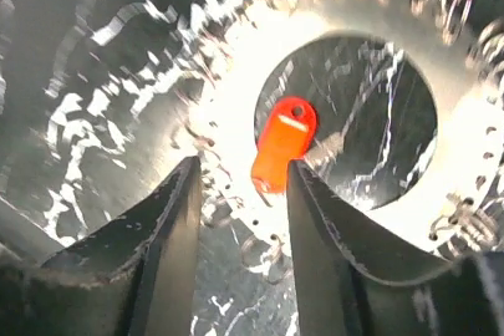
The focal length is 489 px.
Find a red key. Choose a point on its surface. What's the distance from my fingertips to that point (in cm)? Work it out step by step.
Where the fingertips would meet: pixel (242, 169), depth ≈ 14.9 cm
Red key: pixel (283, 139), depth ≈ 23.5 cm
Ahead = object depth - fingertip depth = 23.5 - 14.9 = 8.6 cm
Right of the fingertips ≈ 1.8 cm
Down from the fingertips ≈ -0.3 cm
Straight-line distance = sqrt(ahead^2 + right^2 + down^2) = sqrt(8.6^2 + 1.8^2 + (-0.3)^2) = 8.8 cm
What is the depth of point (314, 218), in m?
0.099
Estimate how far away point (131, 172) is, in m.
0.268
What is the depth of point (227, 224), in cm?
25.2
